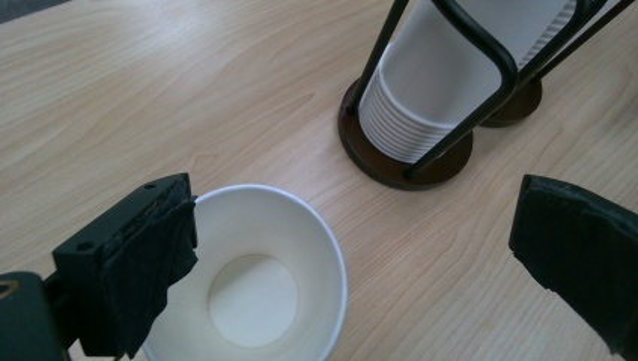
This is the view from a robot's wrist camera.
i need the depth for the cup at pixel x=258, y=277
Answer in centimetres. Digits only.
20.0
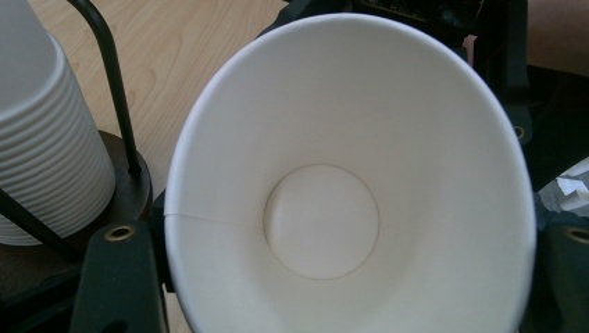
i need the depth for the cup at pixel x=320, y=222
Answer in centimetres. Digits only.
13.0
